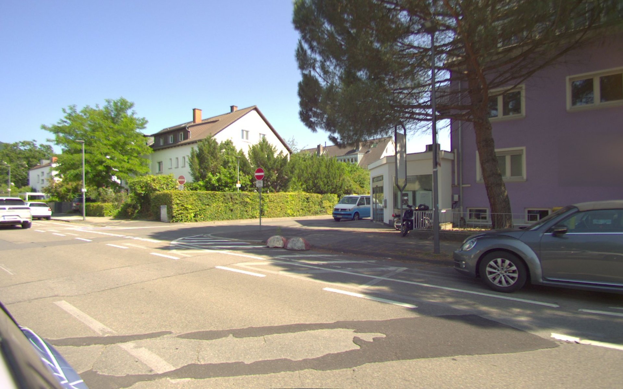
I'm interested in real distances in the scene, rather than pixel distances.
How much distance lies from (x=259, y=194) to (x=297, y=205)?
3.67m

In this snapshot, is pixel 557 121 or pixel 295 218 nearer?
pixel 557 121

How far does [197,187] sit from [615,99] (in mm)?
23385

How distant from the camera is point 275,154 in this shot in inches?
1140

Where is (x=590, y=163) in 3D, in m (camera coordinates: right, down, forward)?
(11.35, -1.17, 12.93)

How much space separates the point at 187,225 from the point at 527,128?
63.0 ft

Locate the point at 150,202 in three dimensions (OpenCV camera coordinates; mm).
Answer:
(-11698, 636, 24227)

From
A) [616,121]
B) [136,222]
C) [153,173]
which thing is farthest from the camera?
[153,173]

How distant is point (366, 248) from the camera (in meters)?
9.66

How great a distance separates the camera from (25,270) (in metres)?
7.12

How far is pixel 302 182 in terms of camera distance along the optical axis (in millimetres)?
31441

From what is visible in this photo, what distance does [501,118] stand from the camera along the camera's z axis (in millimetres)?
14761

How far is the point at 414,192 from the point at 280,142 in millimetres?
19790

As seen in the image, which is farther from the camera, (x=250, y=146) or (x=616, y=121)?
(x=250, y=146)

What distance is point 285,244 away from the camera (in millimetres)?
9993

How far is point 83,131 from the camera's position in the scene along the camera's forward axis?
2845 cm

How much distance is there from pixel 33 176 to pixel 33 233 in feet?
203

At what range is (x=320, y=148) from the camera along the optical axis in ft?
218

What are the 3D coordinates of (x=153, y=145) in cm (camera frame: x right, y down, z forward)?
(-1719, -522, 3625)

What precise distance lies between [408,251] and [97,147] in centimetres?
3018

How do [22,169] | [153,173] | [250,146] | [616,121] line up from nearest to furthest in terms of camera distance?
[616,121]
[250,146]
[153,173]
[22,169]

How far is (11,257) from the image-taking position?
29.1 feet
